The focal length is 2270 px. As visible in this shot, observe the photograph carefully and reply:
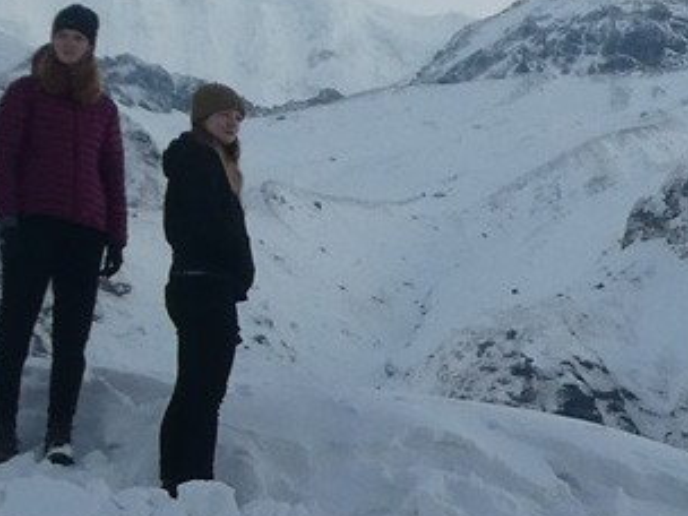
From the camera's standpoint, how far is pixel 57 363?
10592 mm

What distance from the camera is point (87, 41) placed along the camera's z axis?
10297 mm

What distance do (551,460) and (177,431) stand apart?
2.36 meters

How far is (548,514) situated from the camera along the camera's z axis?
10.6 meters

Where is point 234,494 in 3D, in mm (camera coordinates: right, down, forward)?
(-417, 953, 9424)

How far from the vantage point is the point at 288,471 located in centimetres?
1074

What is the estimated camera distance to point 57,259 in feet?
34.3

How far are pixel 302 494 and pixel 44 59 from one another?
7.40 ft

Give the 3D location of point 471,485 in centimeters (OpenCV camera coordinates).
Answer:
(60, 105, 1060)

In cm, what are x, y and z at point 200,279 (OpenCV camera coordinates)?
(-59, 9, 1004)

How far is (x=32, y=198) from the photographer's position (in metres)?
10.4

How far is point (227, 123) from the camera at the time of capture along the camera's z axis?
33.3ft

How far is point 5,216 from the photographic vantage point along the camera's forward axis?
34.4ft

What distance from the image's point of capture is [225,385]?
33.8ft
